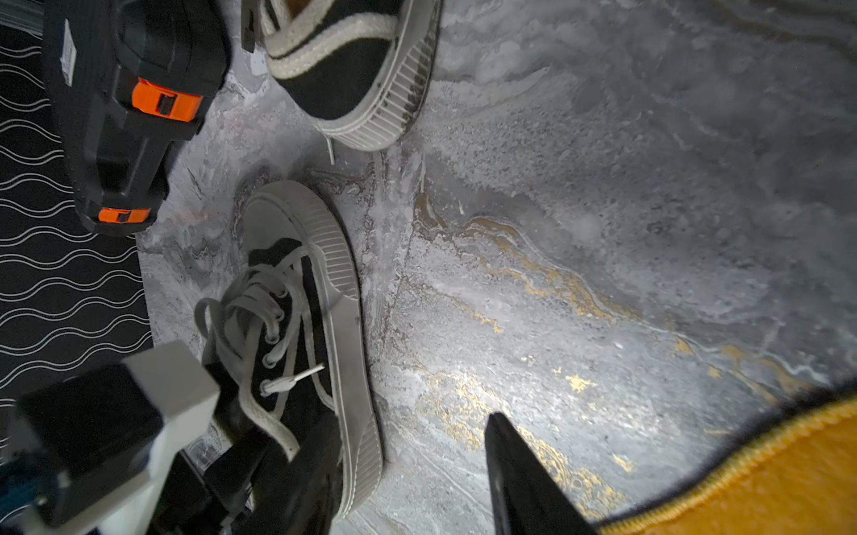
- Of the two sideways gaps around the loose orange insole located at (765, 477), is the gap to the left border the larger one?
= yes
- Would a small move of the gripper to the camera's left take it farther from the loose orange insole located at (765, 477)?
= yes
- If the camera's far clipping plane were pulled steadily inward, which of the shoe located at (334, 300) or the loose orange insole located at (765, 477) would get clipped first?
= the shoe
